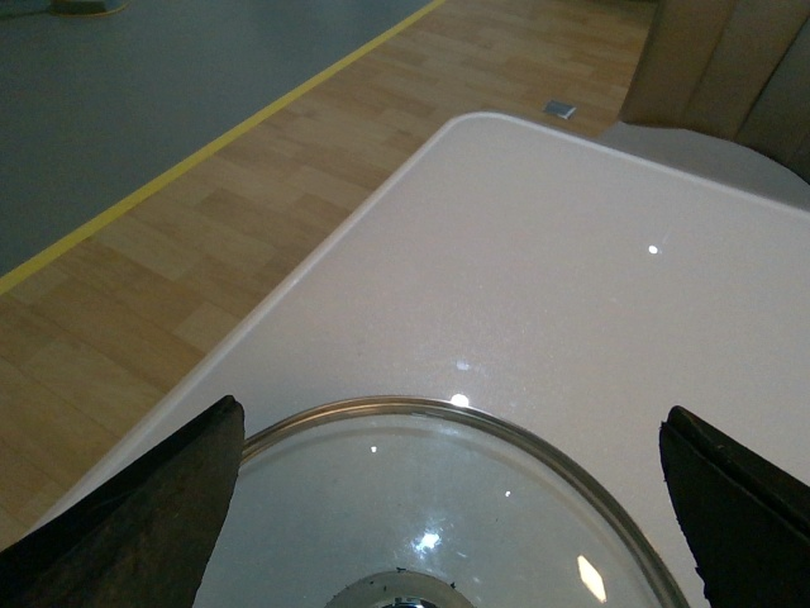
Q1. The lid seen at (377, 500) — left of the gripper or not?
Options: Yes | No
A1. Yes

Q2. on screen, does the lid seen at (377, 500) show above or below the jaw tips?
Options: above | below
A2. below

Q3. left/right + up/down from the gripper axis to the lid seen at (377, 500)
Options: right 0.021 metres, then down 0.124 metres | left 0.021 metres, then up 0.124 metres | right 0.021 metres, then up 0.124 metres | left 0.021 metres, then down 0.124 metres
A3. left 0.021 metres, then down 0.124 metres

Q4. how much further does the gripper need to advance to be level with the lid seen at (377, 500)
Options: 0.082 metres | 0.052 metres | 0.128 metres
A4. 0.082 metres

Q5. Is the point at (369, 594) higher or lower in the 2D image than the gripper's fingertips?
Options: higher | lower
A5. lower

